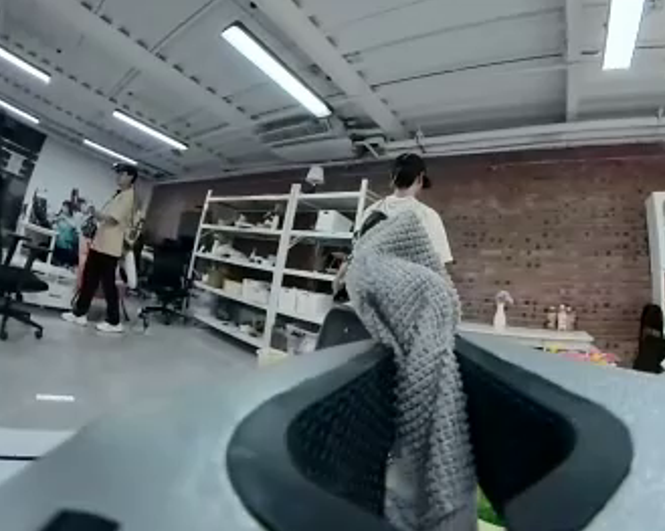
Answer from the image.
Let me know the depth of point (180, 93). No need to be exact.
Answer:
About 3.8 m.
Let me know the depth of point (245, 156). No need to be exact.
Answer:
About 5.5 m.
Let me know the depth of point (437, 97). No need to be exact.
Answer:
About 2.7 m.
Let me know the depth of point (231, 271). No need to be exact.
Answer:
About 4.6 m.
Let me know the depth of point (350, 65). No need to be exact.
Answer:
About 2.5 m.
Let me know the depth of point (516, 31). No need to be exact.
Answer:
About 1.6 m.
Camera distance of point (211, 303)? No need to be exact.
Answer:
About 4.8 m.
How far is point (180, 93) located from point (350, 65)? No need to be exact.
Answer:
About 2.7 m.
